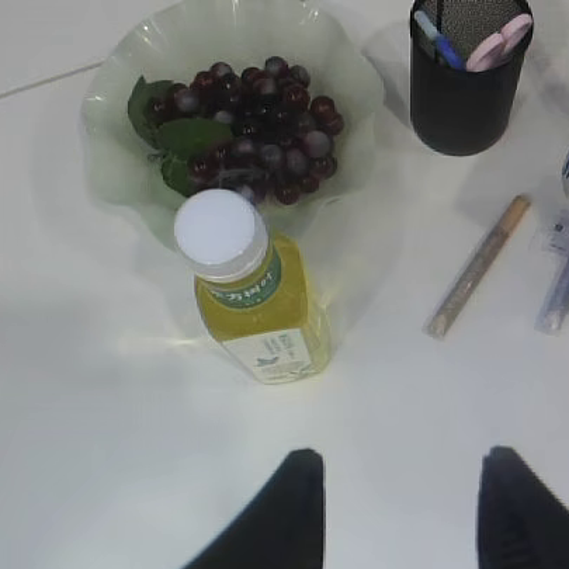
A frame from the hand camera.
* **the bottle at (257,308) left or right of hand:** left
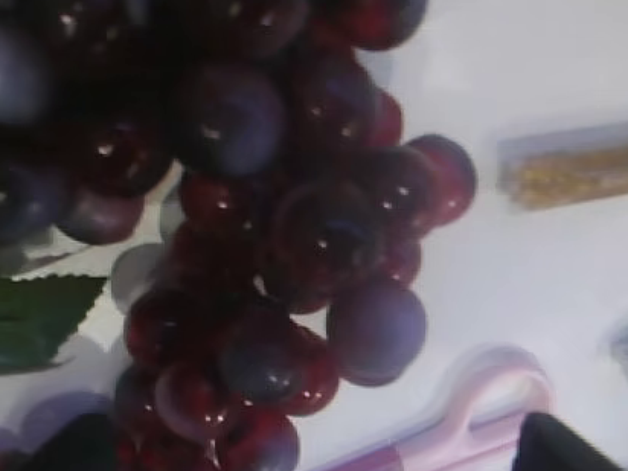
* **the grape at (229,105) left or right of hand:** left
